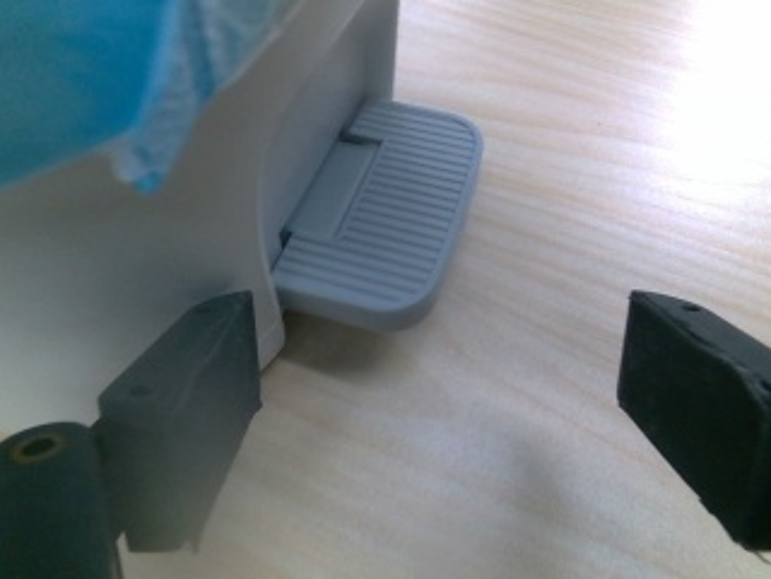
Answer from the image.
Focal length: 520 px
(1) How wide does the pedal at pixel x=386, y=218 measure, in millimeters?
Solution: about 40 mm
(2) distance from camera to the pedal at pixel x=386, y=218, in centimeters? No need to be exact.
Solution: about 13 cm
